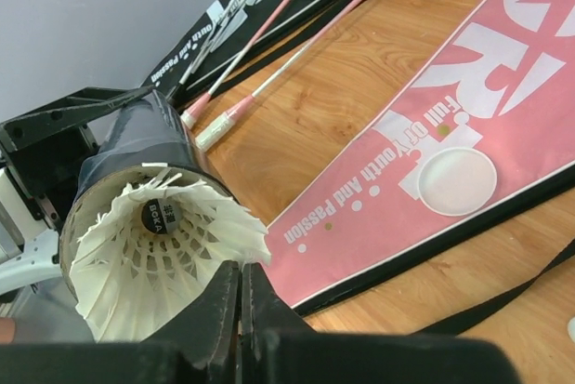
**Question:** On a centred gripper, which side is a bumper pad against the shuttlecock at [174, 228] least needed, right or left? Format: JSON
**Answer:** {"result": "right"}

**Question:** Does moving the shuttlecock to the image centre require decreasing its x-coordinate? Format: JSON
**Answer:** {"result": "no"}

